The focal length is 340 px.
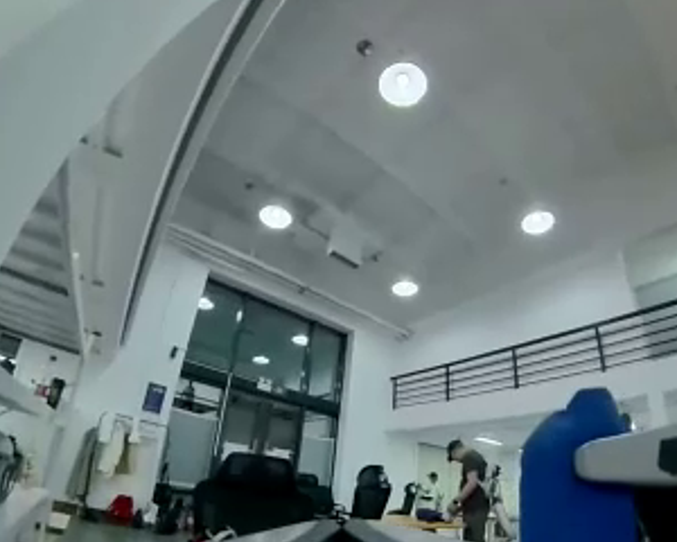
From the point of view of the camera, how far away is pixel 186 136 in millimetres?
1840

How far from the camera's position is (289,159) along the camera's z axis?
18.877 feet

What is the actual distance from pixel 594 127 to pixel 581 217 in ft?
5.831

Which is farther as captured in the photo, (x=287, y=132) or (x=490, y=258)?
(x=490, y=258)

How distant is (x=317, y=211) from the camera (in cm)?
643.9

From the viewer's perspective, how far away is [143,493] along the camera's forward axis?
12.269ft

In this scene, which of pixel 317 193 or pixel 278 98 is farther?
pixel 317 193

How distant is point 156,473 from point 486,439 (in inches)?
244.81

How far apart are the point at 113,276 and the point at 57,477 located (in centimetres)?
331.5

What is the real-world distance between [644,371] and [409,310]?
5204 millimetres

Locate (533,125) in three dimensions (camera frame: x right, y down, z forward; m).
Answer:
(2.831, -2.269, 4.671)

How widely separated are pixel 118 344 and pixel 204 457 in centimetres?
228.7

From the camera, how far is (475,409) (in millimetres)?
5599

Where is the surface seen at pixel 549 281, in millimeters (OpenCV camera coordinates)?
(4009, 44, 5955)

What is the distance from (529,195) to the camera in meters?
5.542

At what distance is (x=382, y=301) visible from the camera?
318.91 inches

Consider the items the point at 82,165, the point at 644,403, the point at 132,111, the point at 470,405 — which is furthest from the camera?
the point at 470,405

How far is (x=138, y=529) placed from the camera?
10.660 feet

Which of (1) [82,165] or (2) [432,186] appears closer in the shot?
(1) [82,165]

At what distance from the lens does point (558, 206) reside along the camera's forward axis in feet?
18.193

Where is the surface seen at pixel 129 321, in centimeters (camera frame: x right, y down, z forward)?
(-269.0, 55.1, 395.0)

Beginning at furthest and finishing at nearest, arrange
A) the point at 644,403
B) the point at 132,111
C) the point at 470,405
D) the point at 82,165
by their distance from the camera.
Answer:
1. the point at 470,405
2. the point at 644,403
3. the point at 82,165
4. the point at 132,111

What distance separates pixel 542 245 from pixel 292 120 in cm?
505.0
